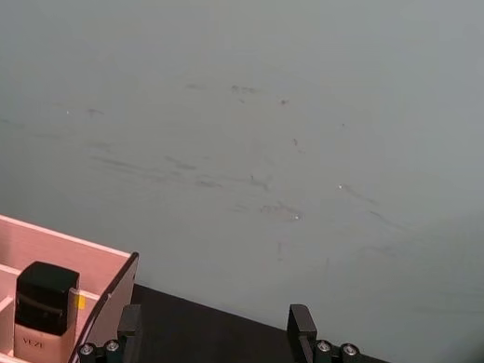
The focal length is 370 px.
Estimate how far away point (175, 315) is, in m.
0.465
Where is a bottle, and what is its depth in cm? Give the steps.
Pixel: (47, 286)
Edges: (15, 314), (76, 317)
Apparent size = sqrt((76 - 15)^2 + (317 - 314)^2) = 61 px
True size: about 4.2 cm
Depth = focal length * true size / apparent size = 370 * 4.2 / 61 = 25.5 cm
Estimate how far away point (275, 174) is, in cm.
43.8
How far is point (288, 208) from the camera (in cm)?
44.8
